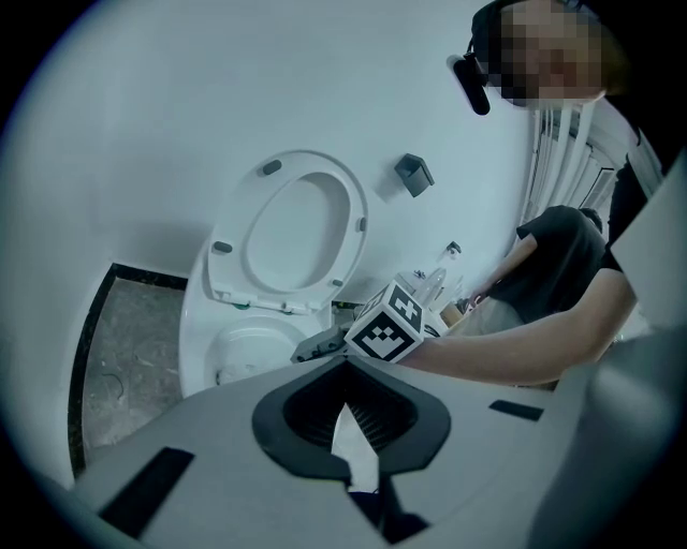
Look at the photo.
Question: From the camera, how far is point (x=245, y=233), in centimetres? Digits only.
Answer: 31

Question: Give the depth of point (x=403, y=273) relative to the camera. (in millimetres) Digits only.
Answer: 1109

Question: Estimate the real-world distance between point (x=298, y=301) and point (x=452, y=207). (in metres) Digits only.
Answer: 1.23

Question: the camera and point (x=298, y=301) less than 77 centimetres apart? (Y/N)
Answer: Y

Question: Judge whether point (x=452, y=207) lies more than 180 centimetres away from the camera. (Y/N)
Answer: N

